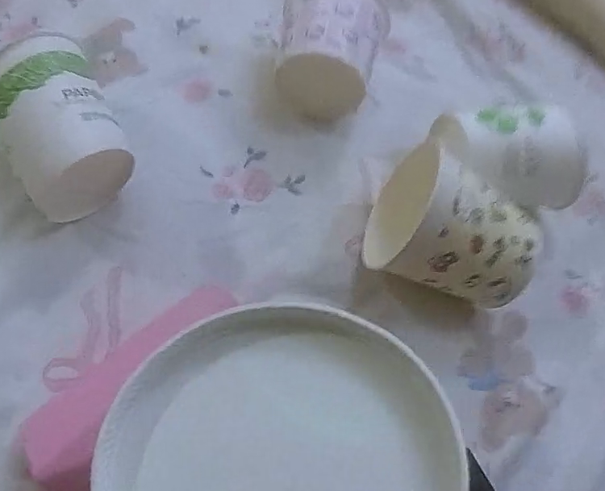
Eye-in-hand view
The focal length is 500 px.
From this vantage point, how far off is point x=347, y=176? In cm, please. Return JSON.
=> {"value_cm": 28.5}
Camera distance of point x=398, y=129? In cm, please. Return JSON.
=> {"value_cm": 31.2}
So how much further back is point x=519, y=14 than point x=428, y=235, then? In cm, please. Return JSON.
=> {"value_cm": 19.3}
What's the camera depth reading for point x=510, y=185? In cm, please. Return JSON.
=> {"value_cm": 26.0}
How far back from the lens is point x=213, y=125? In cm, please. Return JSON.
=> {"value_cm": 28.2}
